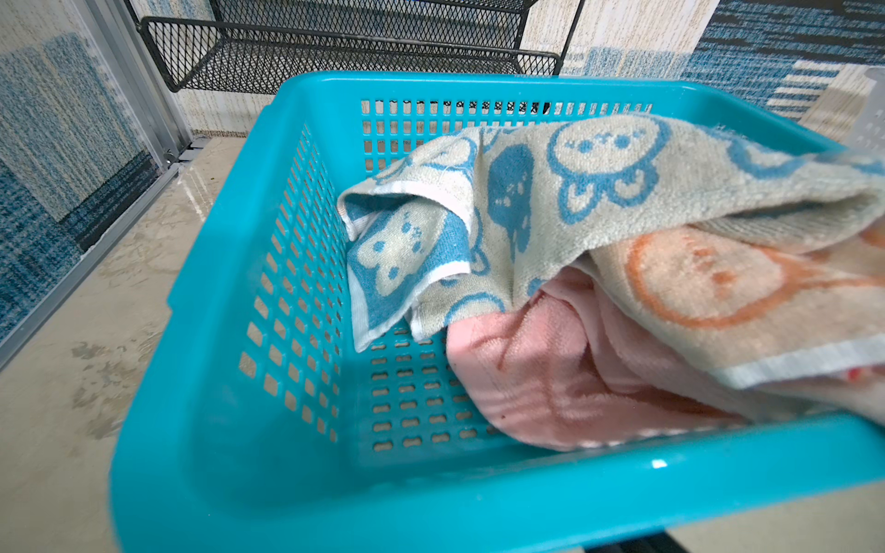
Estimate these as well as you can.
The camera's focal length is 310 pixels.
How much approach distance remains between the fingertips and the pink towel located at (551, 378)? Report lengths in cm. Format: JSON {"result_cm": 6.3}
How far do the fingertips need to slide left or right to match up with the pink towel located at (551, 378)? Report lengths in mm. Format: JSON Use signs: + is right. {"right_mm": 70}
